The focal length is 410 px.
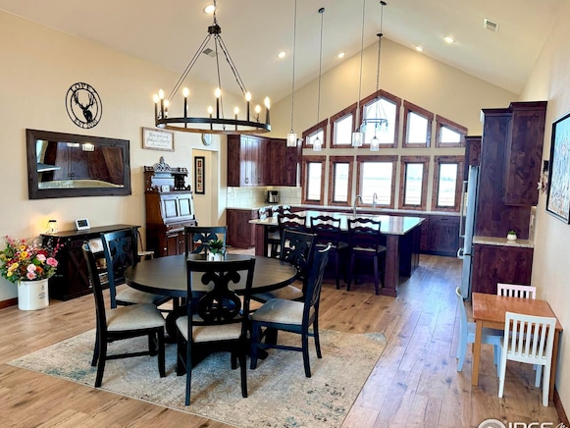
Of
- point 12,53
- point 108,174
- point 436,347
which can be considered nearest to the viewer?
point 436,347

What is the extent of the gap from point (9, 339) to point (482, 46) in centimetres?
675

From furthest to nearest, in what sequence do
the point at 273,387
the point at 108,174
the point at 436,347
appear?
the point at 108,174 → the point at 436,347 → the point at 273,387

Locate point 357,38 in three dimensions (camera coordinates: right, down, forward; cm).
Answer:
(148, -357, 853)

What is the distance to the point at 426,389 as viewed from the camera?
3052mm

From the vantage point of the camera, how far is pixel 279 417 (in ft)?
8.70

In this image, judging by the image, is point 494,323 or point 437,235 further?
point 437,235

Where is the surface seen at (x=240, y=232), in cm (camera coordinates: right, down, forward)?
(-93, 38, 869)

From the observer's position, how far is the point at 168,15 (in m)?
5.54

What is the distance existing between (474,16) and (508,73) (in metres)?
2.27

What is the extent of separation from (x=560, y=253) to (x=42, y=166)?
539cm

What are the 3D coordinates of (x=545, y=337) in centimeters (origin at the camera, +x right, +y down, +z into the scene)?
(184, 87, 292)

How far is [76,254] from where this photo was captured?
5.01 metres

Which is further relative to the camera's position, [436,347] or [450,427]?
[436,347]

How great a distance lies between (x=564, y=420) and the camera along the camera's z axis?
2.58 meters

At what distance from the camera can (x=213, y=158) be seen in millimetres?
8436

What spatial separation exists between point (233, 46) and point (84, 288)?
4.41 metres

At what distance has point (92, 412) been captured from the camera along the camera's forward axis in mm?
2667

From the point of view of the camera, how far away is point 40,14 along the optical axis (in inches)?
185

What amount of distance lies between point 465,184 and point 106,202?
5203 mm

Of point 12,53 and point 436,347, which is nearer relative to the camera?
point 436,347

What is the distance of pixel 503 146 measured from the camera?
15.0ft

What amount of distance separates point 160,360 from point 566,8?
4.34 m
